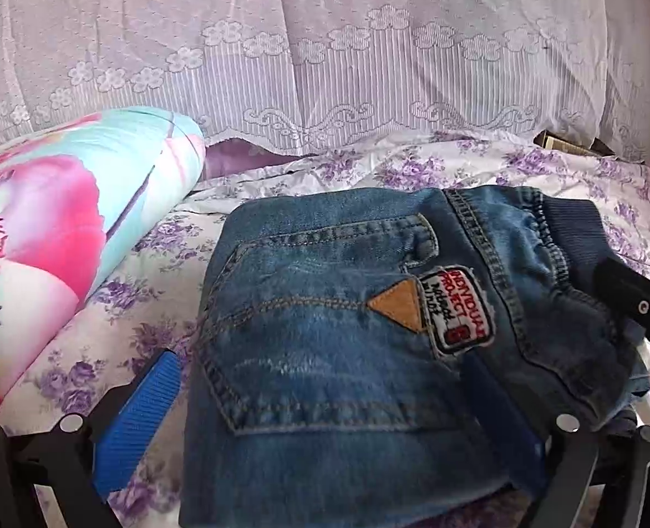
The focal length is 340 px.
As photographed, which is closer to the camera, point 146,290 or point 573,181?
point 146,290

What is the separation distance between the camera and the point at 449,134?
376 mm

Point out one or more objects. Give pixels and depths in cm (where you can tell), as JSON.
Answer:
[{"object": "bright flowered bolster pillow", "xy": [17, 270]}, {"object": "white lace cover", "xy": [323, 30]}, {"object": "flowered bedsheet", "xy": [146, 325], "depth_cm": 21.8}, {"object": "folded blue jeans", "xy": [351, 346], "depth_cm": 11.4}]

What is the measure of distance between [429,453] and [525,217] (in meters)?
0.139

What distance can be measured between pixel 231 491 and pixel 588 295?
16.2 centimetres

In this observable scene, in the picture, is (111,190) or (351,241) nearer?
(351,241)

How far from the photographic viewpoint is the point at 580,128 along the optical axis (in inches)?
14.44

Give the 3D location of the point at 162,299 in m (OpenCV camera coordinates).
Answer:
(-0.127, 0.028, 0.245)

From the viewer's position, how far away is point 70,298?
7.37 inches

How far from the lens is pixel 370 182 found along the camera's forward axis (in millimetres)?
359

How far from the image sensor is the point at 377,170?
1.195 ft

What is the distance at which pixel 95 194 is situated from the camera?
0.725ft

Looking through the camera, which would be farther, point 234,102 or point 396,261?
point 234,102

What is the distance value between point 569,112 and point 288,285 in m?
0.476

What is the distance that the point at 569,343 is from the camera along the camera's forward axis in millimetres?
109

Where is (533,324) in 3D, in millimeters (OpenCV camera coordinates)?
(88, 26, 123)

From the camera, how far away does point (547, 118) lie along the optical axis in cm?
36.5

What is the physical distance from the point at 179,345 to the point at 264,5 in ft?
1.351
